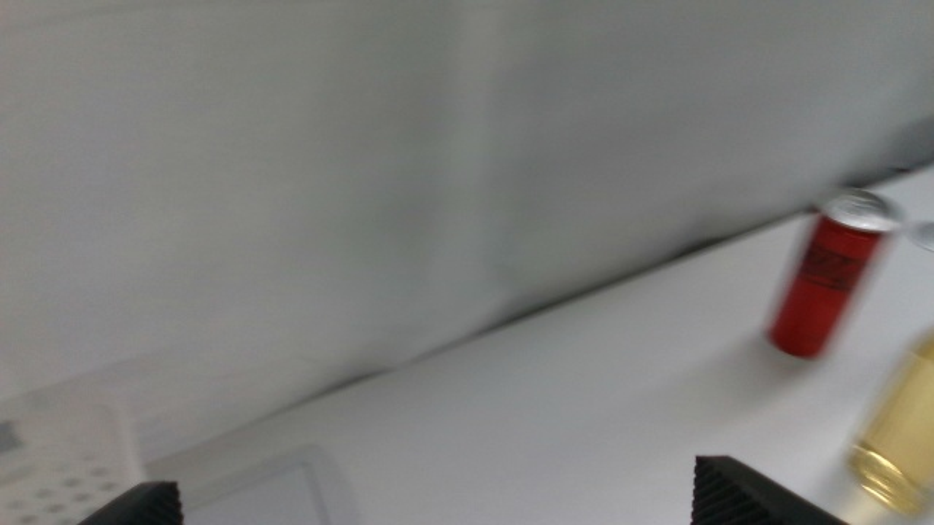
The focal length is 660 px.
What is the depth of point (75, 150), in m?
0.325
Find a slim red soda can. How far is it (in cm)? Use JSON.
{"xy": [857, 219], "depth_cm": 49.1}
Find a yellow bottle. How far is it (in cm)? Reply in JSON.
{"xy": [893, 449], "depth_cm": 44.7}
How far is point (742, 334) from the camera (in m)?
0.548
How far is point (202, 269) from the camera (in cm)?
40.5
